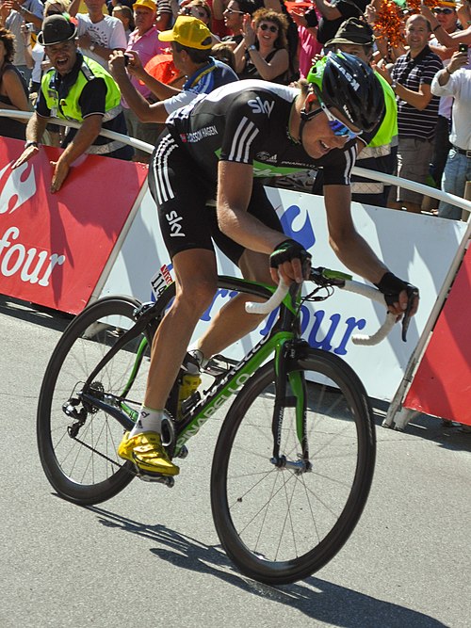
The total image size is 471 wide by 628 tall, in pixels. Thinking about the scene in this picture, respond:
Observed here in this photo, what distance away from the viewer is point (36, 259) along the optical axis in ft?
28.5

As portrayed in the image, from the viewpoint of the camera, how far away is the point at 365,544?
4.62 meters

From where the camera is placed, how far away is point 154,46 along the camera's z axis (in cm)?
1103

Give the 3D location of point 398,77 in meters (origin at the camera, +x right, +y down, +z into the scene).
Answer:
(1.44, -2.08, 9.31)

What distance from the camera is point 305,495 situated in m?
4.12

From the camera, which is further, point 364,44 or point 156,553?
point 364,44

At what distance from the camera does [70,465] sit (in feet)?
16.2

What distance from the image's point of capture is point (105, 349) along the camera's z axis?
5.02 m

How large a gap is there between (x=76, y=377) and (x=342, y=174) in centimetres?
160

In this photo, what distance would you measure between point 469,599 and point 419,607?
0.86 feet

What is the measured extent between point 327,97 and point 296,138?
30 centimetres

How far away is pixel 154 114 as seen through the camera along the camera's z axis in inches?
316

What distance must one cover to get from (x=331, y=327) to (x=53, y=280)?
99.7 inches

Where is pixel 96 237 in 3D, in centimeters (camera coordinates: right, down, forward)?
(-110, -60, 834)

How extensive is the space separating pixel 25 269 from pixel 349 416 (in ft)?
17.7

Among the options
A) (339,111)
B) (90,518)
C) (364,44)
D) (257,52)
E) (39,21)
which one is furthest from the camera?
(39,21)

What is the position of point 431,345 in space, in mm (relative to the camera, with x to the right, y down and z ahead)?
(1259, 199, 6773)

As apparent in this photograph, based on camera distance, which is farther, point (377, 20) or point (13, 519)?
point (377, 20)

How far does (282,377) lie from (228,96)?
1.23 metres

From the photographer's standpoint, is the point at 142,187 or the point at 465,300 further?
the point at 142,187

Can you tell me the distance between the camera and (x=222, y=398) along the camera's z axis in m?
4.31

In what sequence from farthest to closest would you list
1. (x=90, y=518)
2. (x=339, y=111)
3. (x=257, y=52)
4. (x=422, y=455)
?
1. (x=257, y=52)
2. (x=422, y=455)
3. (x=90, y=518)
4. (x=339, y=111)

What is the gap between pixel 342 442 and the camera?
3.89 m
